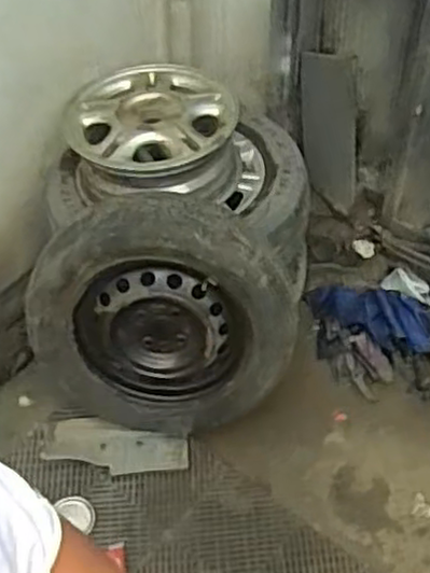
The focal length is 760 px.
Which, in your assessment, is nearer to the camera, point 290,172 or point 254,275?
point 254,275

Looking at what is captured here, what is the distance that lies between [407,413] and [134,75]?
101.8 centimetres

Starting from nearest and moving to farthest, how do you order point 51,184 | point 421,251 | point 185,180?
point 185,180 → point 51,184 → point 421,251

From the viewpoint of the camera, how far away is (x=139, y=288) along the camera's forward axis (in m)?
1.53

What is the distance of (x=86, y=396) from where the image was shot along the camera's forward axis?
1685 mm

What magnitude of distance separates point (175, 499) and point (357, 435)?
0.45m

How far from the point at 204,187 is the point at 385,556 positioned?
877 mm

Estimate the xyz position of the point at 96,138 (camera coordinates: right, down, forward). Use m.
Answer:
(-0.251, -0.317, 1.653)

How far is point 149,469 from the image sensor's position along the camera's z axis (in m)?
1.67

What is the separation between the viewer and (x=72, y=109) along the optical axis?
1.74m

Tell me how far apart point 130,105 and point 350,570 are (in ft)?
3.60

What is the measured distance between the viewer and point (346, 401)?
5.947 feet

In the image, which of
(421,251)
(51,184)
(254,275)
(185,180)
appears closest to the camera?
(254,275)

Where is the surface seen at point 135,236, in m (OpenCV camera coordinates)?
(-0.147, -0.093, 1.435)

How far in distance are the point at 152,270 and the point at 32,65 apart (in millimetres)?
585

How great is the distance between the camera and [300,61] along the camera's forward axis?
79.61 inches

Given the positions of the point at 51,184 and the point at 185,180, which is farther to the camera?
the point at 51,184

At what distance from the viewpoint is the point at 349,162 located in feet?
7.25

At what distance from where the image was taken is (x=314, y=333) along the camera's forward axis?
6.282 feet

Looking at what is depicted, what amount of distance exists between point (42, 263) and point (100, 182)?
0.24 metres

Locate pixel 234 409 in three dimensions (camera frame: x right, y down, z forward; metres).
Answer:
(0.044, 0.275, 1.692)

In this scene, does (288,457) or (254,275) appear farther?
(288,457)

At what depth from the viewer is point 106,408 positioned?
5.584 feet
